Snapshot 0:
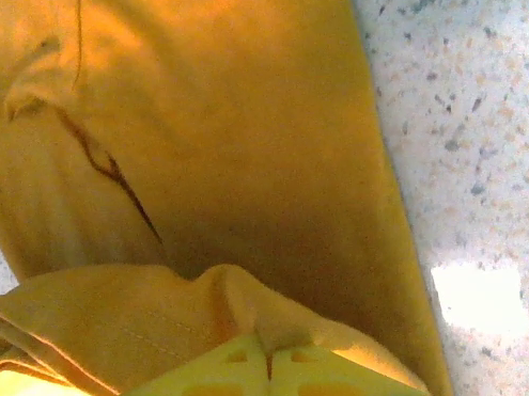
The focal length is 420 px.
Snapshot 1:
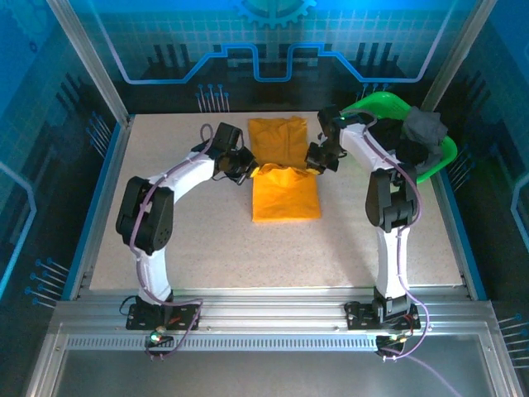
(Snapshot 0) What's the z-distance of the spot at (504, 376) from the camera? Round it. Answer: It's roughly 0.16 m from the lens.
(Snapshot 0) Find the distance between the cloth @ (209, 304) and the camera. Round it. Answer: It's 0.12 m away.
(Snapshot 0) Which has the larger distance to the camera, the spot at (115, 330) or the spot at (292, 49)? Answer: The spot at (292, 49) sits farther back.
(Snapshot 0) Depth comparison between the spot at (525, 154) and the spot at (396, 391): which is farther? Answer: The spot at (525, 154).
